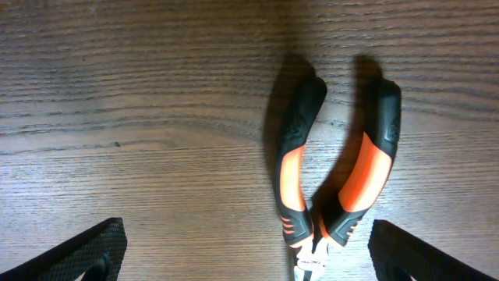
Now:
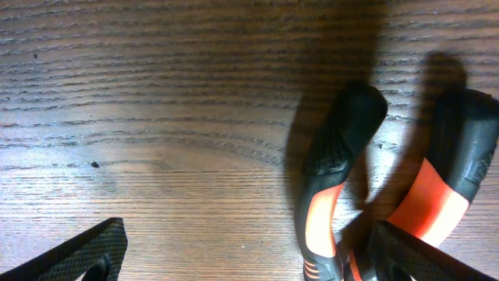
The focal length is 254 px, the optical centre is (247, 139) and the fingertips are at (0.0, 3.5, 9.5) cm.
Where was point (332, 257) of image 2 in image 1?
[302, 212]
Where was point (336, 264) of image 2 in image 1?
[306, 219]
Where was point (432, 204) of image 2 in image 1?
[369, 163]
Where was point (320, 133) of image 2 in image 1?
[286, 113]
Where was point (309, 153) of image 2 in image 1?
[280, 129]
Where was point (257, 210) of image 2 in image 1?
[244, 181]
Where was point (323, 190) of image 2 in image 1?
[290, 151]
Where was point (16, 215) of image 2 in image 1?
[45, 193]
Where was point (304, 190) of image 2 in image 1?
[277, 156]
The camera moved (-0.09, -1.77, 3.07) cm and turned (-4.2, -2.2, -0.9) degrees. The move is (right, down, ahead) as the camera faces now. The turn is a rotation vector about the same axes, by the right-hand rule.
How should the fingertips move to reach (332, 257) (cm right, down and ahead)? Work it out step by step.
Same point in image 1: (302, 212)
Lens distortion: small
With the camera's turn undone = (302, 212) rotated by (4.2, 2.2, 0.9) degrees = (310, 194)
Parallax in y = 194 - 257 = -63 px
Pixels from centre = 194 - 139 = 55 px
Depth = (focal length * move down - pixels from centre * move ahead) / parallax = (254 * (-1.77) - 55 * 3.07) / (-63) = (-449.58 - 168.85) / (-63) = -618.43 / (-63) = 9.8 cm
Right of the camera = (x - centre x) * depth / focal length = (332 - 247) * 9.8 / 254 = 3.3 cm
Down from the camera = (y - centre y) * depth / focal length = (257 - 139) * 9.8 / 254 = 4.6 cm
From the fingertips = (right, down, depth) - fingertips = (3.3, 4.6, 9.8) - (0.0, 3.5, 9.5) = (3.3, 1.1, 0.3) cm
Is that point where the fingertips would close? maybe
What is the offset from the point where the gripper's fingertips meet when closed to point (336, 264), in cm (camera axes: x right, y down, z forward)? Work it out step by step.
Same point in image 1: (306, 219)
Lens distortion: small
With the camera's turn undone = (306, 219) rotated by (4.2, 2.2, 0.9) degrees = (314, 201)
Parallax in y = 201 - 264 = -63 px
Pixels from centre = 201 - 139 = 62 px
Depth = (focal length * move down - pixels from centre * move ahead) / parallax = (254 * (-1.77) - 62 * 3.07) / (-63) = (-449.58 - 190.34) / (-63) = -639.92 / (-63) = 10.2 cm
Right of the camera = (x - centre x) * depth / focal length = (336 - 247) * 10.2 / 254 = 3.6 cm
Down from the camera = (y - centre y) * depth / focal length = (264 - 139) * 10.2 / 254 = 5.0 cm
From the fingertips = (right, down, depth) - fingertips = (3.6, 5.0, 10.2) - (0.0, 3.5, 9.5) = (3.6, 1.5, 0.7) cm
Is that point where the fingertips would close? maybe
